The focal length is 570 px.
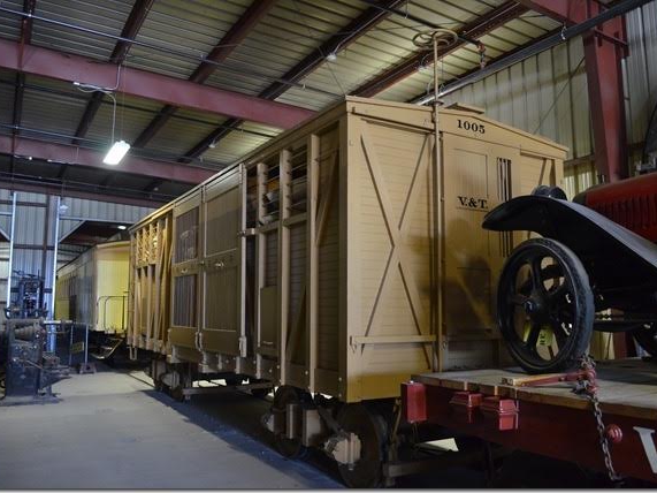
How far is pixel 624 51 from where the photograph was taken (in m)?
8.99

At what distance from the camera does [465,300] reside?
189 inches

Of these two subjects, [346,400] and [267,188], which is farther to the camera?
[267,188]

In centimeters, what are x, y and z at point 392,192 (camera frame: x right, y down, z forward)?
(52, -44, 462)

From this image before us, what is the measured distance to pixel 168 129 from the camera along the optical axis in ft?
50.7

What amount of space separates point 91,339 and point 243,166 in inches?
588

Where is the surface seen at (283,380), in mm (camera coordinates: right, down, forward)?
(-404, 1209, 5142)

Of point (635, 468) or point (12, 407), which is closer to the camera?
point (635, 468)

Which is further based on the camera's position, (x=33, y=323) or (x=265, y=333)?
(x=33, y=323)

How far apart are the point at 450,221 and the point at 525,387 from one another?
2091 millimetres

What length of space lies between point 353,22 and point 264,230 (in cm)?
554

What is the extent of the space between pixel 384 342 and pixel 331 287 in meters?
0.63

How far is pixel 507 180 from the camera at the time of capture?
5196 mm

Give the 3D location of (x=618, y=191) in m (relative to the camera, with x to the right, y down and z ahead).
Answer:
(2.15, -0.40, 4.17)

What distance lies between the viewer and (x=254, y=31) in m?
10.1

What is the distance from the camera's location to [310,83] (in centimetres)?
1231

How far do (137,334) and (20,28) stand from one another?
5840 mm

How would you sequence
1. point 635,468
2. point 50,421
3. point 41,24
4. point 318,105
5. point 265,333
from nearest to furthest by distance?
point 635,468 < point 265,333 < point 50,421 < point 41,24 < point 318,105

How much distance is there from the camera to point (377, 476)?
4326mm

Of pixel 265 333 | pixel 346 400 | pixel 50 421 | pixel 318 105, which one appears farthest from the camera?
pixel 318 105

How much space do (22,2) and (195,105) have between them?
3.51 metres

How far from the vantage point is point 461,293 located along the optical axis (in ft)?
15.7

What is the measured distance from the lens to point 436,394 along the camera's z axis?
3476 millimetres
